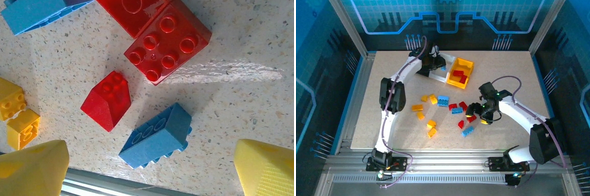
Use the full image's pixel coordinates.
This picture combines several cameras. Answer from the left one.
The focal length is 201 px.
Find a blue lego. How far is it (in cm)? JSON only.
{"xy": [157, 137], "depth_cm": 14.5}
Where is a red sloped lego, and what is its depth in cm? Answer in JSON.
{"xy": [106, 99], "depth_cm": 15.0}
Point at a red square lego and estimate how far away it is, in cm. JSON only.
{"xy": [167, 48], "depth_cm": 12.1}
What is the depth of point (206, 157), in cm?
18.0
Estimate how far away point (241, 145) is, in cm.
8.7
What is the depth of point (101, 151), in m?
0.242
